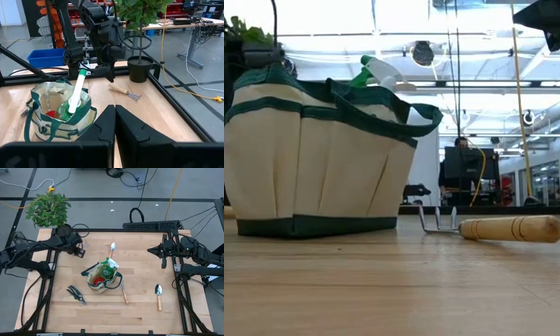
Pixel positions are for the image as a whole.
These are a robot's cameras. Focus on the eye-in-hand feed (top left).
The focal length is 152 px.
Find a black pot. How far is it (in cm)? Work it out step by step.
Location: (140, 67)
Endpoints: (140, 59), (140, 82)
Span in pixels = 82 - 59 = 23 px
Real span ~ 10.9 cm
Depth = focal length * real span / span in pixels = 152 * 10.9 / 23 = 72.0 cm
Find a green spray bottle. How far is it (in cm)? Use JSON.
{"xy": [75, 94], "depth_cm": 32.2}
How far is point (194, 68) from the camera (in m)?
2.767
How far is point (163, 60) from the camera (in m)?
3.140
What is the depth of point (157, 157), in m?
0.043
